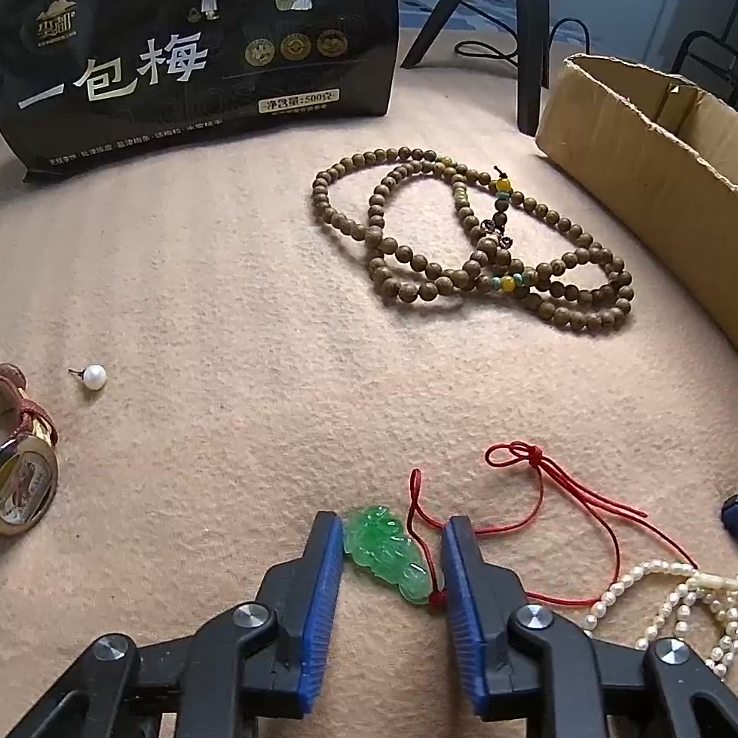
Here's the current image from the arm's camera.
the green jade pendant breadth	1.4 centimetres
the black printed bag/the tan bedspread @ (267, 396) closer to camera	the tan bedspread
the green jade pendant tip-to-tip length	3.0 centimetres
